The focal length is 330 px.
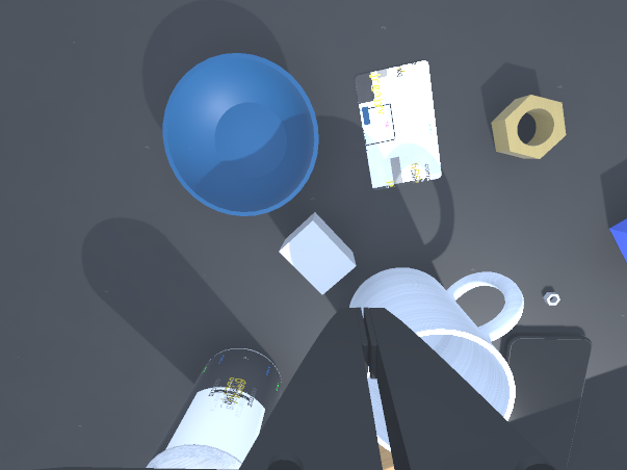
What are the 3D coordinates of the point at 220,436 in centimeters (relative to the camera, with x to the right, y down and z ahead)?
(-5.7, 12.4, 20.7)

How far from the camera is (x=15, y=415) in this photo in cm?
33.0

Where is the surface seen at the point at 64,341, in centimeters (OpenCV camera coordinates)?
(-22.7, 9.7, 30.8)

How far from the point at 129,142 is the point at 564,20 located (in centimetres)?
33.1

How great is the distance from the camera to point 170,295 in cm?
29.3

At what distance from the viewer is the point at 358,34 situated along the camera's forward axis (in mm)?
238

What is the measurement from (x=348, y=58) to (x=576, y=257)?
24.1 cm

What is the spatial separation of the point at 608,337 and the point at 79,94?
47.6 centimetres

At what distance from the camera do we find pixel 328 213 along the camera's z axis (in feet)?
0.88

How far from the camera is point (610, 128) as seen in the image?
24.4cm

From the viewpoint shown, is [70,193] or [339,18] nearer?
[339,18]

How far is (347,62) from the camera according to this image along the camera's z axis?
0.24 metres

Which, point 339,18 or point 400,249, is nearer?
point 339,18

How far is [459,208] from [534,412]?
200 millimetres

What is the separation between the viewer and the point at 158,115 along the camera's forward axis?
0.26 metres

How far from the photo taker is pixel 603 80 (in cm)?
23.7

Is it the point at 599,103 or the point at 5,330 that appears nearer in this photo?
the point at 599,103
